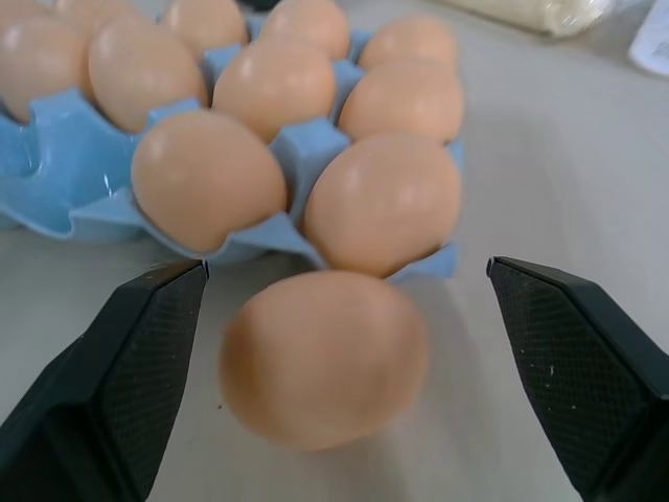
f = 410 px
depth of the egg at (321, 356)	8.2 cm
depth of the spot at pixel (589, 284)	7.5 cm
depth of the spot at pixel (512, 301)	9.5 cm
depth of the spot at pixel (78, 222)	11.4 cm
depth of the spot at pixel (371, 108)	13.8 cm
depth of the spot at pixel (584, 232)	14.9 cm
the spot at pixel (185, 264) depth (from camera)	10.2 cm
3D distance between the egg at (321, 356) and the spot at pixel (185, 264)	4.3 cm
